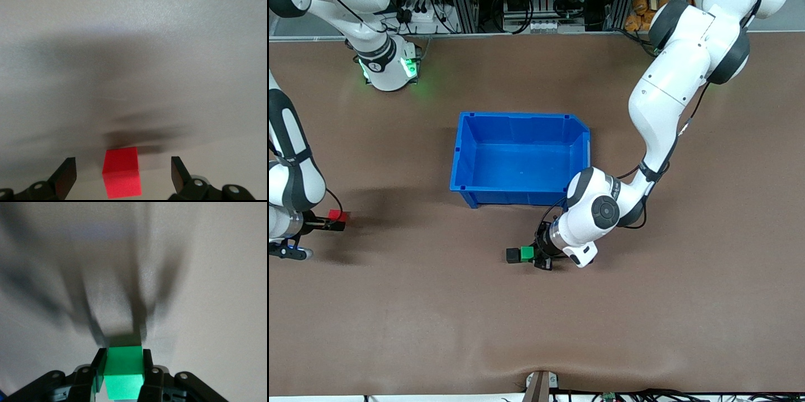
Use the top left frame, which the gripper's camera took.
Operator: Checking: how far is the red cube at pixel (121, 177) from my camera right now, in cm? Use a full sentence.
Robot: From the lens, the red cube at pixel (121, 177) is about 16 cm away.
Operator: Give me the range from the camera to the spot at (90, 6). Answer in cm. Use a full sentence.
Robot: The spot at (90, 6) is at a depth of 13 cm.
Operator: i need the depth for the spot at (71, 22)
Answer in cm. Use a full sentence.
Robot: Measured from the camera, the spot at (71, 22) is 13 cm away.
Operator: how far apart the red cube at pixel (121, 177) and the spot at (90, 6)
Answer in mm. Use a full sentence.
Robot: Between the red cube at pixel (121, 177) and the spot at (90, 6), the distance is 154 mm.
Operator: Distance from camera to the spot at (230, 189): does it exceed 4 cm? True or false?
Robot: true
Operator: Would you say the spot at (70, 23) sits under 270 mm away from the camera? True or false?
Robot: true
